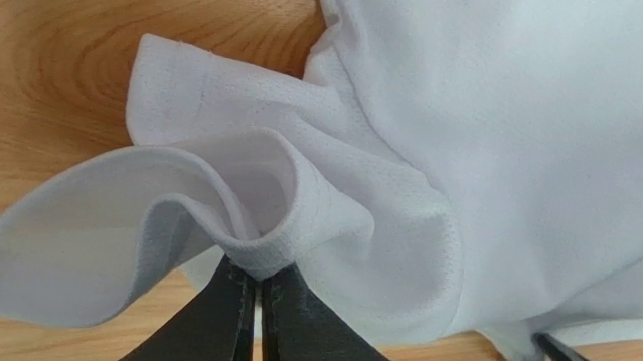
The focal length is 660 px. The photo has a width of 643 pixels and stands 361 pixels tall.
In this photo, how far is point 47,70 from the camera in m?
0.145

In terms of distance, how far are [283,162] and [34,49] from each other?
62 mm

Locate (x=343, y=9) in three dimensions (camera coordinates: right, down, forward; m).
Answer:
(0.005, -0.042, 0.161)

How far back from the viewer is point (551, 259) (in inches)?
9.38

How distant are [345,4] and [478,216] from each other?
0.091 m

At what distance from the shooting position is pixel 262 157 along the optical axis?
0.141 metres

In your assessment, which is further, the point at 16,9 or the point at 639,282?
the point at 639,282

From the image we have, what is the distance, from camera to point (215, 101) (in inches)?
6.12

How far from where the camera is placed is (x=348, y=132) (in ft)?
0.584

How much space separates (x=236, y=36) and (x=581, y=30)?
0.326ft

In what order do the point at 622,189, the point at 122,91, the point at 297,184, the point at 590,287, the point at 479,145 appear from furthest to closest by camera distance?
the point at 590,287, the point at 622,189, the point at 479,145, the point at 122,91, the point at 297,184

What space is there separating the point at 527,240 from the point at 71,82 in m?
0.159

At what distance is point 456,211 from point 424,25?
0.067 meters

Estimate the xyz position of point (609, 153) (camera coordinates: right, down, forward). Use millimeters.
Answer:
(93, -9, 222)

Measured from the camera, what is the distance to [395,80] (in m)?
0.175

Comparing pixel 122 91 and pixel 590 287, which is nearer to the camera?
pixel 122 91

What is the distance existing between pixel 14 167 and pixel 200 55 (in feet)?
0.179

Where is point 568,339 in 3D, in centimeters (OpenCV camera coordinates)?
(9.7, 6.3, 27.0)

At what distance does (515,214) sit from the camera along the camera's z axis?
0.224 metres

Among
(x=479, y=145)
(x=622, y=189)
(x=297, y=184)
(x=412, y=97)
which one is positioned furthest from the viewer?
(x=622, y=189)

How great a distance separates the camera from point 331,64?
167mm

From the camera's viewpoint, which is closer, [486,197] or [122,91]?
[122,91]

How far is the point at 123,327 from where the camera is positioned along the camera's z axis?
196mm
